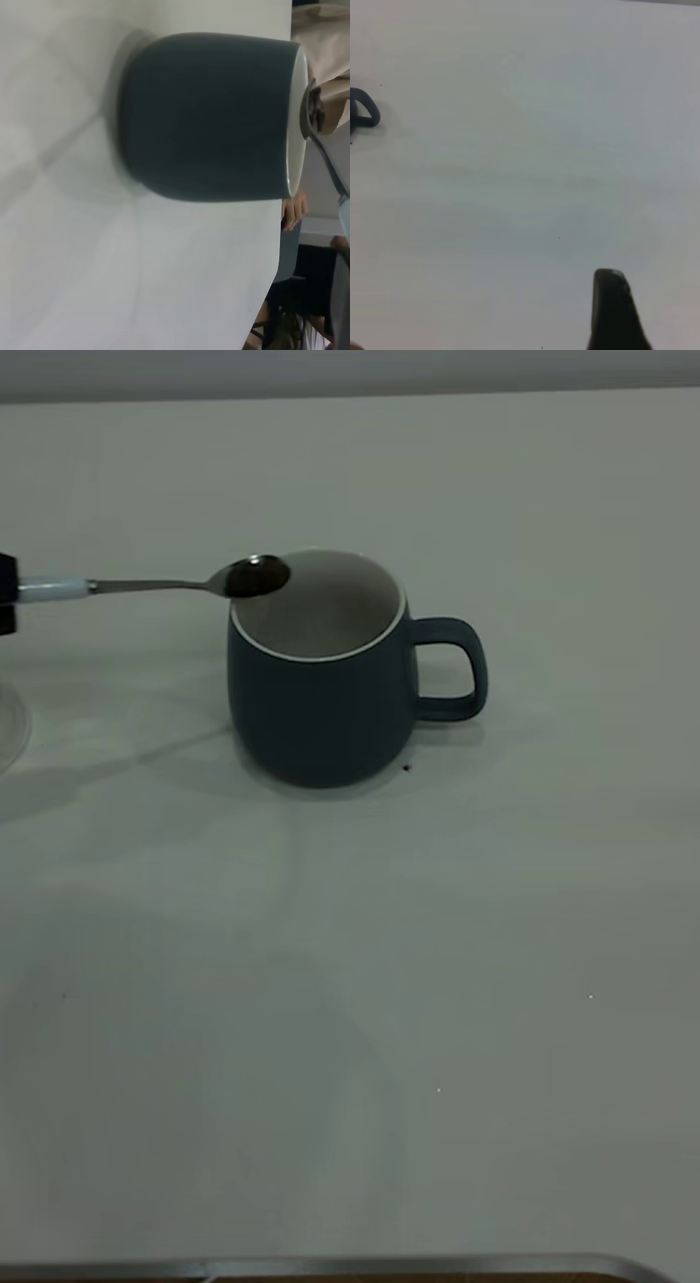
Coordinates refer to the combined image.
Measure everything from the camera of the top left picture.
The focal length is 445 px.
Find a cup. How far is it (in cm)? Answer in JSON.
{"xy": [209, 124], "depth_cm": 22.3}
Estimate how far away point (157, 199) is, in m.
0.293
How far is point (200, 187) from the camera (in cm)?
23.1
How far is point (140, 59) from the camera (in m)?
0.241
